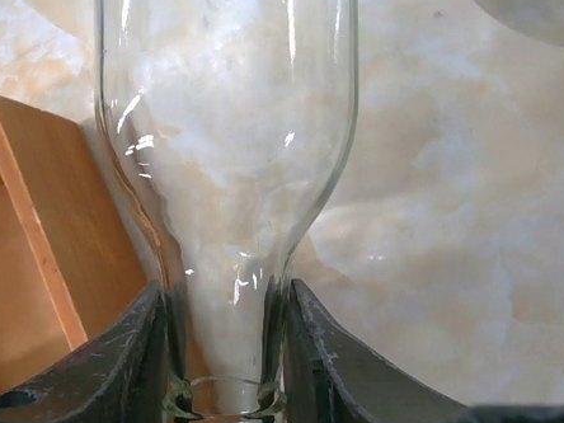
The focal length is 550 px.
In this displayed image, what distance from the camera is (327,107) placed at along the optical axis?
15.3cm

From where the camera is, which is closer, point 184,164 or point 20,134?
point 184,164

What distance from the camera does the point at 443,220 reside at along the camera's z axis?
0.576 feet

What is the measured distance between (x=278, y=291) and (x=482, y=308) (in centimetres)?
7.2

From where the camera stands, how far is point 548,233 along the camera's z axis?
16.8 cm

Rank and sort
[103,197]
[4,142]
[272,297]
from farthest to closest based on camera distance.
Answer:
[103,197]
[4,142]
[272,297]

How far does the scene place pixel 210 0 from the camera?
14.5cm

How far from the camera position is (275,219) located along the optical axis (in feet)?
0.488

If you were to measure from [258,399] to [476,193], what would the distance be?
0.312 feet

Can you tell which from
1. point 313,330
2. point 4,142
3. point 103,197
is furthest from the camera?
point 103,197

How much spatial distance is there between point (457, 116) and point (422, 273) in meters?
0.051

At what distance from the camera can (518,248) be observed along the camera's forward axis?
170 mm

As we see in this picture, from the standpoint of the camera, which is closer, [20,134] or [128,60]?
[128,60]

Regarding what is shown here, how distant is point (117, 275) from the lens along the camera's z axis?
181mm

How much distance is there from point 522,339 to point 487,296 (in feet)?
0.052

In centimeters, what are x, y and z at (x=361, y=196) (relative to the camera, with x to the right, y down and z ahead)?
(2.6, -0.5, 18.2)

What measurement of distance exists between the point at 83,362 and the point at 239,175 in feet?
0.239

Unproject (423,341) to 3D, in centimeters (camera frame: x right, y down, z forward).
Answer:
(4.4, 4.1, 17.5)

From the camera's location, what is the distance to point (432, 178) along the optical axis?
177 millimetres

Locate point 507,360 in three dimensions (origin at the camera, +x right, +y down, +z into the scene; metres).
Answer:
(0.068, 0.045, 0.169)

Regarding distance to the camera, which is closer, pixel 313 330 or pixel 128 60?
pixel 313 330

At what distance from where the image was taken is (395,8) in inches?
7.17

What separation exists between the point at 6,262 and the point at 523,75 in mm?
197
